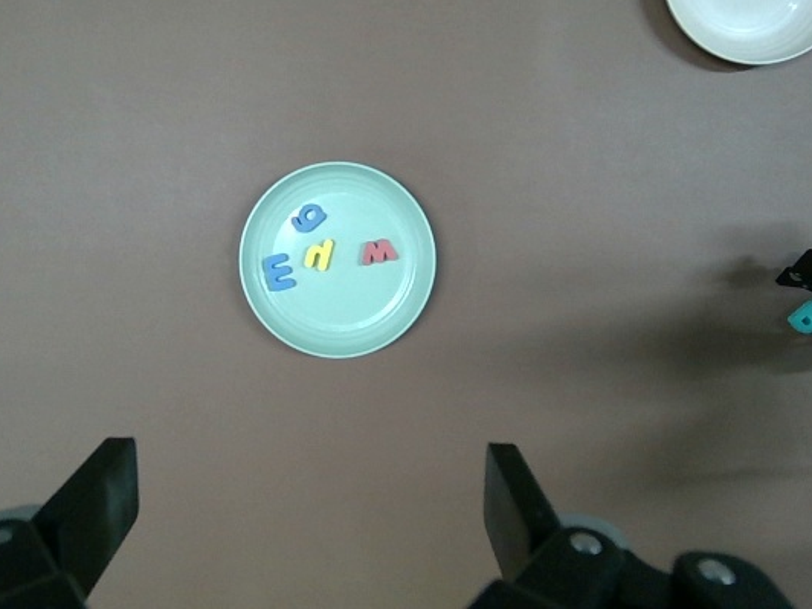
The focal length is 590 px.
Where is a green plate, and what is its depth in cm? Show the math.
Location: (347, 310)
Edges: (268, 191), (406, 329)
Apparent span = √((406 - 268)² + (329 - 191)²) = 195 px
Actual span ≈ 20.0 cm
Distance = focal length × actual span / apparent span = 590 × 20.0 / 195 = 60.5 cm
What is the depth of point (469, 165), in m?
0.62
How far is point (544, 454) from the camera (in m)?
0.64
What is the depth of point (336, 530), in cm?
64.6
